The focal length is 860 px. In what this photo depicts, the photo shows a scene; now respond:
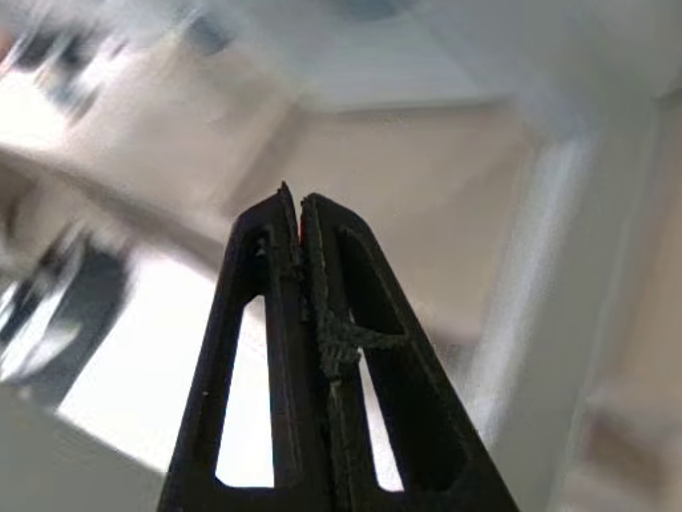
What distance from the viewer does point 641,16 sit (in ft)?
1.719

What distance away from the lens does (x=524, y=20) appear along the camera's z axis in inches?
18.04

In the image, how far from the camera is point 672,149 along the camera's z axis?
54.5 centimetres

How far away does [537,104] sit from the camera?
470 millimetres

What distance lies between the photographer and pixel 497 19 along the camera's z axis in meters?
0.445

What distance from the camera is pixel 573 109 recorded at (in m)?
0.486

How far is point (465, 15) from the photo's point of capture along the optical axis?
0.427 m

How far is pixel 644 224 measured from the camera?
545 mm

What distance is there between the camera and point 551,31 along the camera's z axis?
0.475 m
